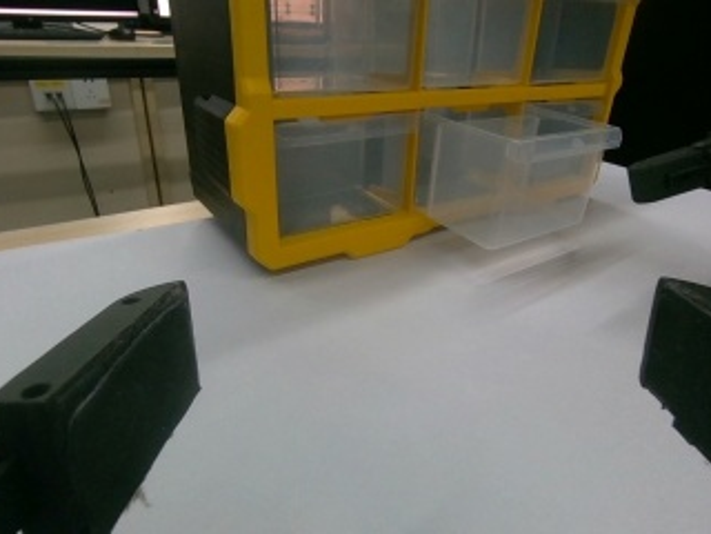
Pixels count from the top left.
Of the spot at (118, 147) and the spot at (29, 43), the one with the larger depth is the spot at (118, 147).
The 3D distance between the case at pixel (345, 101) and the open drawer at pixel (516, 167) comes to 12.1 cm.
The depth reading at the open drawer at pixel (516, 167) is 31.1 cm.
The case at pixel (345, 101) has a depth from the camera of 32.0 cm.
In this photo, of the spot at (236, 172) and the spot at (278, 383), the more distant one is the spot at (236, 172).
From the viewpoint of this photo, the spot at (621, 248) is 40.9 cm away.
